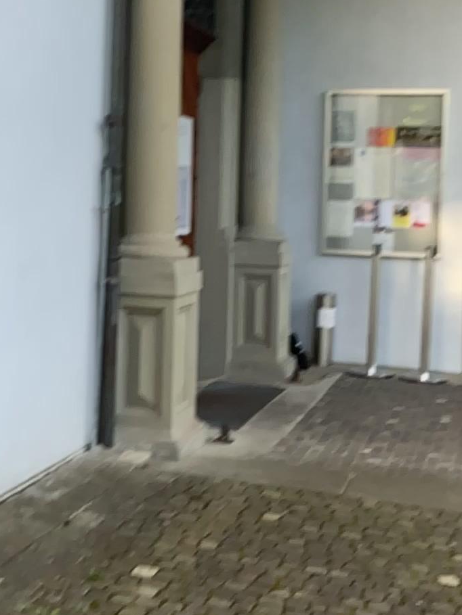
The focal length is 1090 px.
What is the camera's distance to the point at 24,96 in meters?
4.76

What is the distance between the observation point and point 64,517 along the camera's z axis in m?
4.67

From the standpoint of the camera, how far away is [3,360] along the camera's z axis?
15.9ft

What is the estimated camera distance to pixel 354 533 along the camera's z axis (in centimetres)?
474

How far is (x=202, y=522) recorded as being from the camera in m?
4.74
